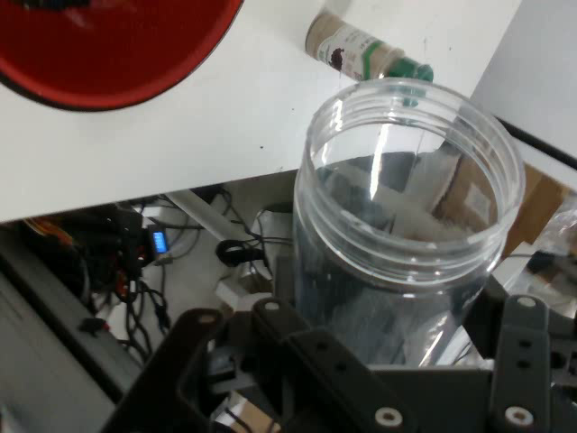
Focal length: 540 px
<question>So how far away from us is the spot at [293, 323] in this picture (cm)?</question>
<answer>Depth: 13.2cm.</answer>
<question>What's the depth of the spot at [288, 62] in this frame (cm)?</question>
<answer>About 44.9cm from the camera.</answer>
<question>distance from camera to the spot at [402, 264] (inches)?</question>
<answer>It's roughly 5.6in from the lens.</answer>
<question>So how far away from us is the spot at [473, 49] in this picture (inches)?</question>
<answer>It's roughly 29.7in from the lens.</answer>
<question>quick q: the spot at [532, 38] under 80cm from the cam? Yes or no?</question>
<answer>No</answer>
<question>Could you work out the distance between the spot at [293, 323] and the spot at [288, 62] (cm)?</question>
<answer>Around 35.1cm, point to point.</answer>
